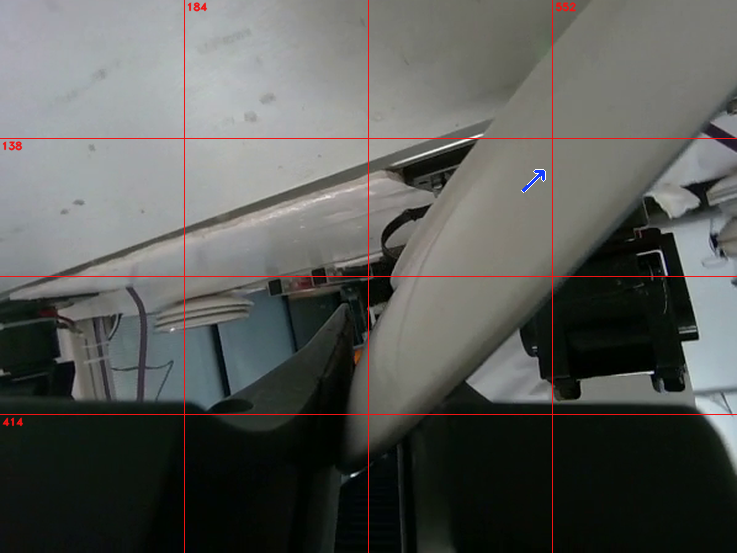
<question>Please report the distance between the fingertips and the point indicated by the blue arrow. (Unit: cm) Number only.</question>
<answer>8.8</answer>
